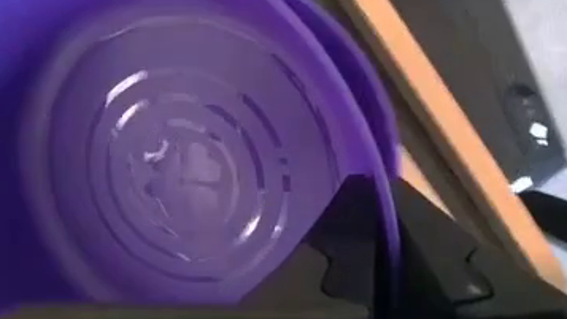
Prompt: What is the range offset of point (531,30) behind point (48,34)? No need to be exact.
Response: approx. 1060 millimeters

